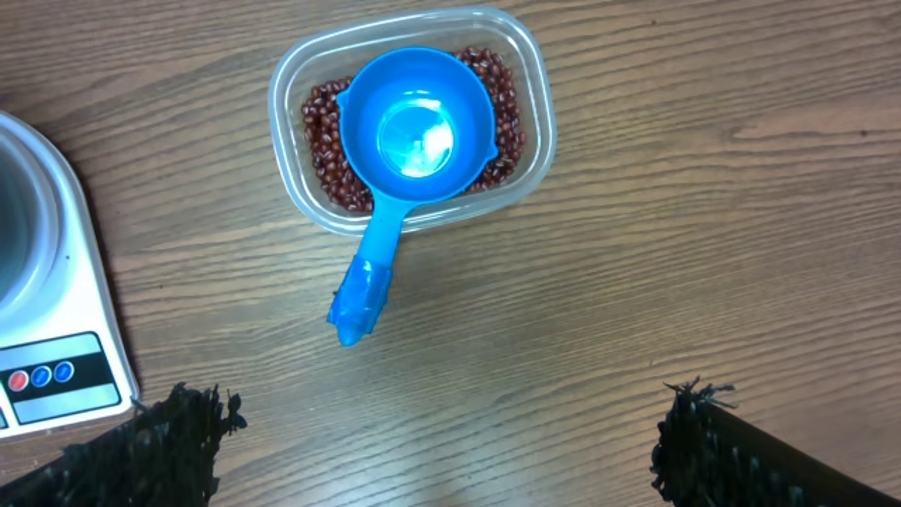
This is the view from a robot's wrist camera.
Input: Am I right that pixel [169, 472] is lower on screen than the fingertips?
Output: yes
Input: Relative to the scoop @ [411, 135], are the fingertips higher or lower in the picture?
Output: lower
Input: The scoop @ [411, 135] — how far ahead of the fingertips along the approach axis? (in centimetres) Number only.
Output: 23.1
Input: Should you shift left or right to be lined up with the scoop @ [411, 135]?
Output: left
